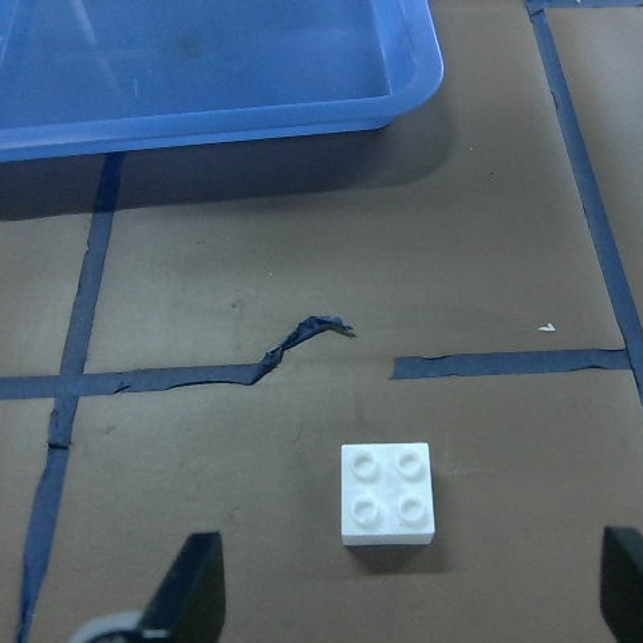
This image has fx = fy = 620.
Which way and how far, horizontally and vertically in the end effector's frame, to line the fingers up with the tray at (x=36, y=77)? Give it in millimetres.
left by 197 / up by 174
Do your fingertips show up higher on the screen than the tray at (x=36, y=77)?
no
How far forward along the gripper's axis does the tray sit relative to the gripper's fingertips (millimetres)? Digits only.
211
